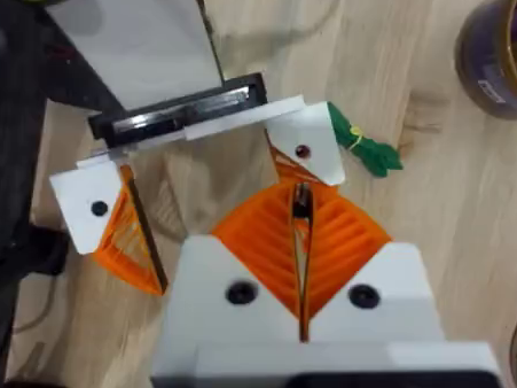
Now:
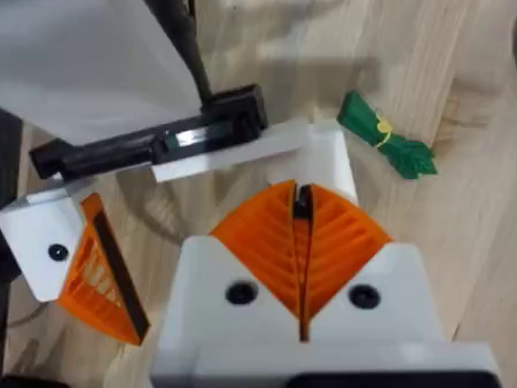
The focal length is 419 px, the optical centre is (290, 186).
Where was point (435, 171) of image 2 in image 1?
[401, 167]
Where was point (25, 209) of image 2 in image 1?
[75, 172]
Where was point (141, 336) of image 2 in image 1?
[163, 289]
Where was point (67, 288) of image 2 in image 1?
[103, 243]
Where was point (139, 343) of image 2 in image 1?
[161, 293]
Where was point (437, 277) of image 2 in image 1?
hidden
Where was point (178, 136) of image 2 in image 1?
[204, 101]
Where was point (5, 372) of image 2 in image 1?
[7, 378]
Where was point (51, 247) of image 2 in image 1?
[94, 204]
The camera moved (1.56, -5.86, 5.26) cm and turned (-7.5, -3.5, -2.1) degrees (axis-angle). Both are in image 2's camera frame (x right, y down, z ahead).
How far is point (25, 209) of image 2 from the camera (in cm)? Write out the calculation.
In image 1: (75, 172)
Lens distortion: small
With the camera's turn undone = (75, 172) rotated by (7.5, 3.5, 2.1) degrees = (105, 110)
Shift in y = 110 - 209 = -99 px
Pixels from centre = 110 - 186 = -76 px
Depth = (focal length × move down - pixels from centre × move ahead) / shift = (419 × (-5.86) - (-76) × 5.26) / (-99) = (-2455.34 - (-399.76)) / (-99) = -2055.58 / (-99) = 20.8 cm
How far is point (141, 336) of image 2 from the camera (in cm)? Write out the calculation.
In image 1: (163, 289)
Lens distortion: small
With the camera's turn undone = (163, 289) rotated by (7.5, 3.5, 2.1) degrees = (190, 227)
Shift in y = 227 - 336 = -109 px
Pixels from centre = 227 - 186 = 41 px
Depth = (focal length × move down - pixels from centre × move ahead) / shift = (419 × (-5.86) - 41 × 5.26) / (-109) = (-2455.34 - 215.66) / (-109) = -2671 / (-109) = 24.5 cm
